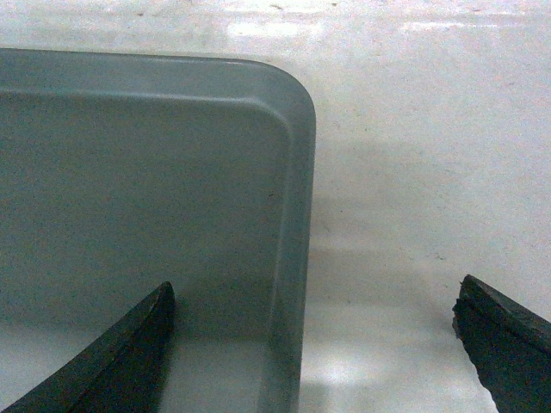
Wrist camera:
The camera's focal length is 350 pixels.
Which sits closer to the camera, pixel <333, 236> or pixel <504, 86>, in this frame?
pixel <333, 236>
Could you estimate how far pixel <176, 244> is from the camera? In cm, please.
11.6
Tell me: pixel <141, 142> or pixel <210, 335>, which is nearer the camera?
pixel <210, 335>
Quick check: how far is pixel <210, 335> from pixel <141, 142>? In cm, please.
8.8
